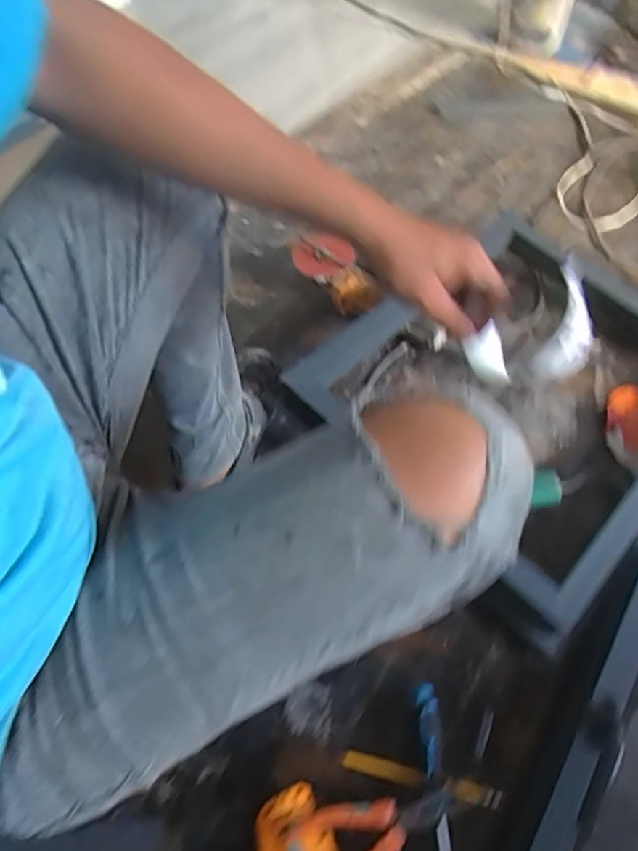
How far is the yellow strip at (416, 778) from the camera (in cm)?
58.6
